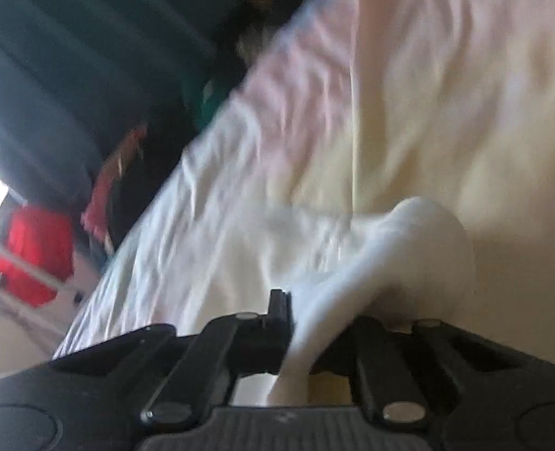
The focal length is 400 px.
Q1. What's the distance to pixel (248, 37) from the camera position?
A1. about 136.1 cm

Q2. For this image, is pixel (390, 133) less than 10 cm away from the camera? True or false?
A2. false

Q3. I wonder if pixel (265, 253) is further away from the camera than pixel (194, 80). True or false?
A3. false

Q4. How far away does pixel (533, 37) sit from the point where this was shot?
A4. about 21.6 cm

